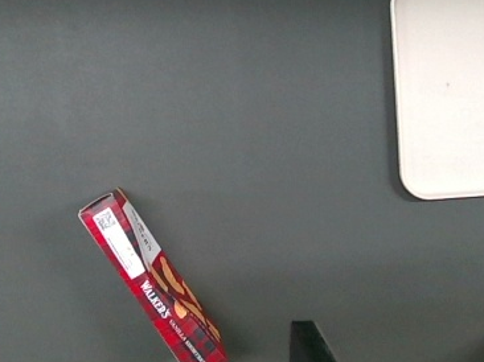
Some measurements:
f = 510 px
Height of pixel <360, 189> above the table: 0.0 centimeters
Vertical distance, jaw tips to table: 45.0 centimeters
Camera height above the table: 61.3 centimeters
